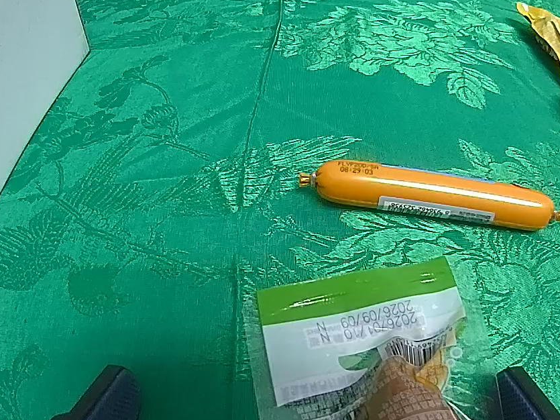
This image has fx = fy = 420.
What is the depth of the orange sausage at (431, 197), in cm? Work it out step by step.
Real size ≈ 1.6 cm
Edges: (429, 216), (435, 172)
Size in the image = √((435 - 429)² + (216 - 172)²) = 44 px
Distance from the camera = focal length · real size / size in the image = 420 · 1.6 / 44 = 15.3 cm
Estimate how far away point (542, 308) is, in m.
0.125
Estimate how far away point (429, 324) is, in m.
0.121
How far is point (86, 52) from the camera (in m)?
0.238
